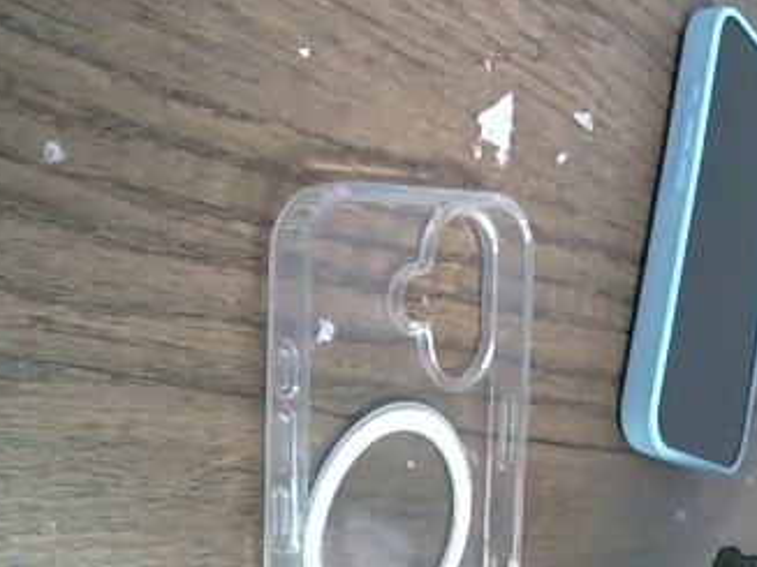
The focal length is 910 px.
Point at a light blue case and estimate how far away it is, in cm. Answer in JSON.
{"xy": [700, 42], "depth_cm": 29.4}
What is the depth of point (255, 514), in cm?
17.9
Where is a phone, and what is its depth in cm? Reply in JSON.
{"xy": [721, 183], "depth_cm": 29.8}
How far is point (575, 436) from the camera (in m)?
0.262
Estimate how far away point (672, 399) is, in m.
0.279
